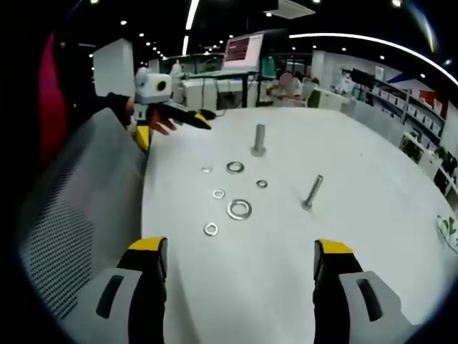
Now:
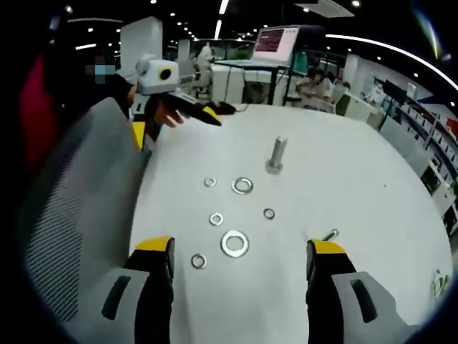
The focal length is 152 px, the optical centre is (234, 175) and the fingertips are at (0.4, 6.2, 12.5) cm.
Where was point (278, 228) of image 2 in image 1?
[272, 195]
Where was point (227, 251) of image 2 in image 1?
[233, 216]
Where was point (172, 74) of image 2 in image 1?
[166, 86]
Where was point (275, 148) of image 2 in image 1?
[256, 133]
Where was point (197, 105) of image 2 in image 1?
[189, 113]
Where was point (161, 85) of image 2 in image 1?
[157, 96]
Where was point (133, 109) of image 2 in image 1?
[135, 116]
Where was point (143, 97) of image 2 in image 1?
[142, 106]
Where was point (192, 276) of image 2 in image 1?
[200, 250]
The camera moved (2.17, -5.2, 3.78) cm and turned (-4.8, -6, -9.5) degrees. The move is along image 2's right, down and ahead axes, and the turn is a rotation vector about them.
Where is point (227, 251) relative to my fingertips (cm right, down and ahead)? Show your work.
Match in image 1: (233, 216)
Lens distortion: too large to triangulate
Estimated depth ≈ 16.9 cm
Right of the camera ≈ -0.9 cm
Down from the camera ≈ 9.2 cm
Offset = (right, down, depth) − fingertips = (-0.9, 9.2, 16.9) − (0.4, 6.2, 12.5) = (-1.3, 3.0, 4.4) cm
Between the fingers? no
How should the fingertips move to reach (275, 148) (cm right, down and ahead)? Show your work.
Match in image 1: (256, 133)
Lens distortion: small
Without the rotation = (256, 133) rotated by (4.8, 6, 9.5) degrees = (281, 124)
Disparity in y = 124 − 148 = -24 px
Pixels from centre = 124 − 175 = -51 px
Depth = (focal length × move down − pixels from centre × move ahead) ÷ disparity = (152 × (-5.2) − (-51) × 3.78) ÷ (-24) = (-790.4 − (-192.78)) ÷ (-24) = -597.62 ÷ (-24) = 24.9 cm
Right of the camera ≈ 6.9 cm
Down from the camera ≈ -4.5 cm
Offset = (right, down, depth) − fingertips = (6.9, -4.5, 24.9) − (0.4, 6.2, 12.5) = (6.5, -10.7, 12.4) cm
Between the fingers? no
